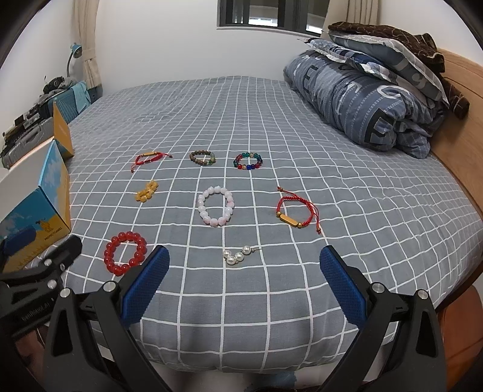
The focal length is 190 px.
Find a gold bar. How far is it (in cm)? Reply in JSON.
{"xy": [284, 218], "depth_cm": 27.8}
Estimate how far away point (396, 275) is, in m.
0.189
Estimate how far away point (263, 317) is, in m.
0.168
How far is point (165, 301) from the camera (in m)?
0.172
